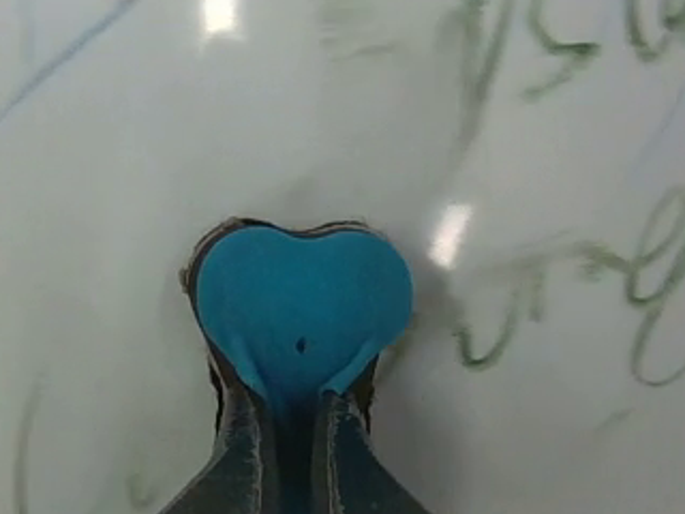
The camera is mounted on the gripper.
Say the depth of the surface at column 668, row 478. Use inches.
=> 8.0 in
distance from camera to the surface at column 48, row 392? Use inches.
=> 6.7 in
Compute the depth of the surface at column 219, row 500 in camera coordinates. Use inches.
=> 3.7 in
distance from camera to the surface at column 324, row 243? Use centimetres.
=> 14.1 cm
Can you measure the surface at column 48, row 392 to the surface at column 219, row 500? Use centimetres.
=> 8.9 cm
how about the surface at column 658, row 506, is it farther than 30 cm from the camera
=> no
